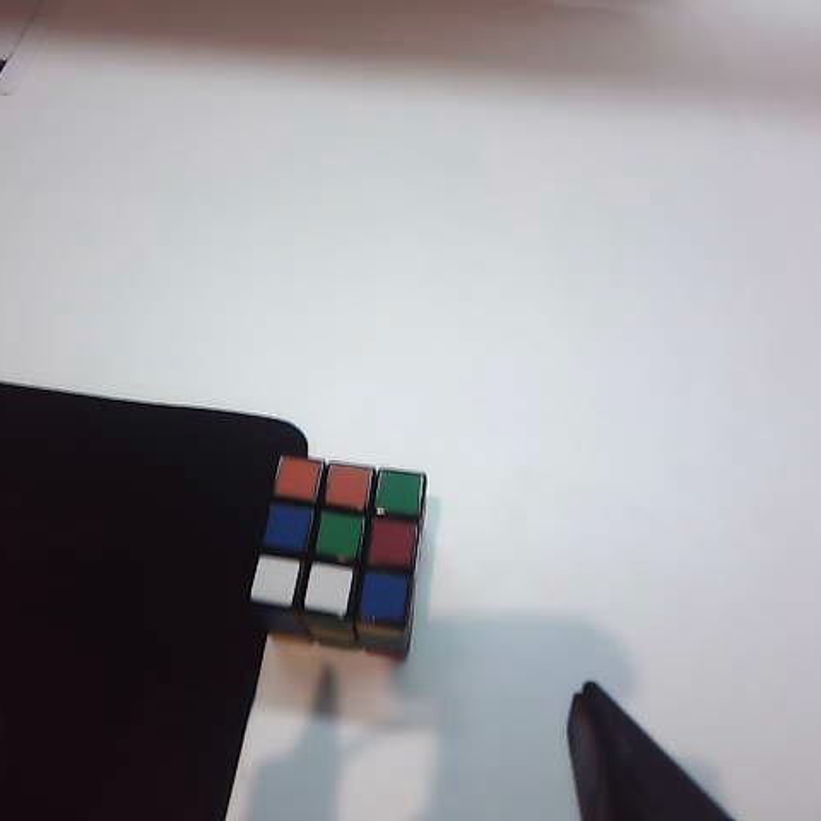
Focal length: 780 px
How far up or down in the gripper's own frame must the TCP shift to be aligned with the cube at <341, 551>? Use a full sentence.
In the gripper's frame, the vertical correction needed to align with the cube at <341, 551> is 10.4 cm down.

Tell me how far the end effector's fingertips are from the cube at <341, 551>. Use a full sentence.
Measured from the fingertips, the cube at <341, 551> is 17.8 cm away.

